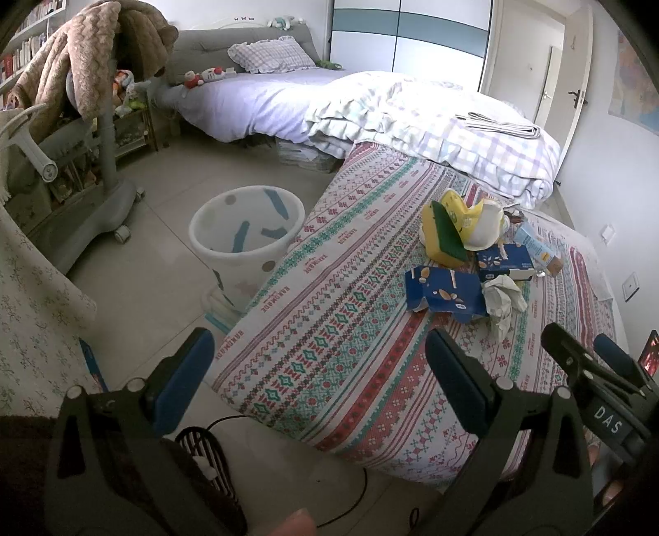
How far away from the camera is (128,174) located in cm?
109.6

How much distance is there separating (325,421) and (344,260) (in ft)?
0.647

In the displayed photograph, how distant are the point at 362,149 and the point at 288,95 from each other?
0.427 meters

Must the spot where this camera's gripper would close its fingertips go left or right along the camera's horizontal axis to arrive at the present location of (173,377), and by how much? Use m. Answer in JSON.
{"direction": "left", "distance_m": 0.048}

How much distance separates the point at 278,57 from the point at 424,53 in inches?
56.62

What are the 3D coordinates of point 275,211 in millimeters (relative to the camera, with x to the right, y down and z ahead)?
(-81, -88, 454)

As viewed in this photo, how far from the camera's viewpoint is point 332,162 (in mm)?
1076

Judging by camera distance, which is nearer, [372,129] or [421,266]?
[421,266]

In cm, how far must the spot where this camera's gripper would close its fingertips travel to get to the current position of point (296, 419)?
12.7

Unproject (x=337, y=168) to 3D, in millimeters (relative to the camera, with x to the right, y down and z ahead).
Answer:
(81, -420, 1114)

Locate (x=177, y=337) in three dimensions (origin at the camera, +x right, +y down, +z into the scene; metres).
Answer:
(-0.357, 0.193, 0.545)

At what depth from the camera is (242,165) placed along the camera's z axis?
1137 mm

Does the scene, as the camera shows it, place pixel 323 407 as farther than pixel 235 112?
No

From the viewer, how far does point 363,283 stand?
0.304 metres

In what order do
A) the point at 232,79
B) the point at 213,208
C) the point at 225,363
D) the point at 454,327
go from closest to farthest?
the point at 225,363 → the point at 454,327 → the point at 213,208 → the point at 232,79

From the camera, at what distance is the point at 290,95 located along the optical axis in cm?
76.2

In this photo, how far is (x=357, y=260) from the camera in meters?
0.329

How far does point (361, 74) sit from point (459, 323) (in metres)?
0.762

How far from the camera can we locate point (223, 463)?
36.0 centimetres

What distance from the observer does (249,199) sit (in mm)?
432

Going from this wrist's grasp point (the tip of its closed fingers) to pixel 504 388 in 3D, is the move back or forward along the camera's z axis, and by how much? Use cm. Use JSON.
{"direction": "back", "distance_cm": 7.2}

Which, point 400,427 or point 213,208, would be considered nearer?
point 400,427

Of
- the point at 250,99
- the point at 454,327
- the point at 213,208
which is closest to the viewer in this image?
the point at 454,327

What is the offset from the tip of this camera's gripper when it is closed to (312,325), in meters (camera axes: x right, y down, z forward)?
(-0.007, 0.034, 0.130)

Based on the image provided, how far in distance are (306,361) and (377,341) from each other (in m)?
0.077

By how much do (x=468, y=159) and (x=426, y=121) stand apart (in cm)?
14.8

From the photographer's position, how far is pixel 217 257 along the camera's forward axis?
0.325 metres
